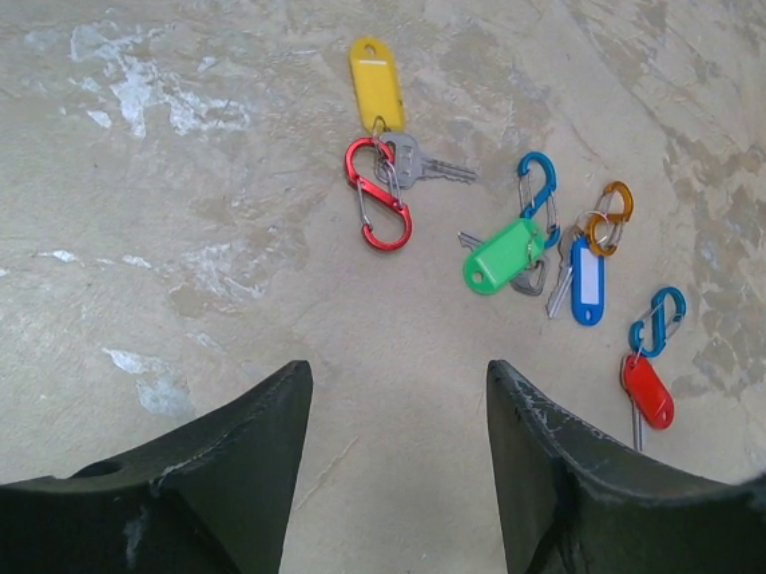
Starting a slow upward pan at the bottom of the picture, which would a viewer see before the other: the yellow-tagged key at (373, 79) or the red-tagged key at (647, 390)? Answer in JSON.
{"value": "the red-tagged key"}
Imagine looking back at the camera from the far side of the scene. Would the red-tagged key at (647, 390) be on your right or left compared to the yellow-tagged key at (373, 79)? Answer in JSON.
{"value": "left"}
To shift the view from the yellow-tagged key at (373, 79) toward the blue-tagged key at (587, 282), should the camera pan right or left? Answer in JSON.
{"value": "right"}
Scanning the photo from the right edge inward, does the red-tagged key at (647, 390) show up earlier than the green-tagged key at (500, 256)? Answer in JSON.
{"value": "yes"}
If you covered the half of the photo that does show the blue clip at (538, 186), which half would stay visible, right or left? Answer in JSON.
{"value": "left"}
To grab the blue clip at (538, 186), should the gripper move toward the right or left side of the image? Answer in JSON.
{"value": "right"}
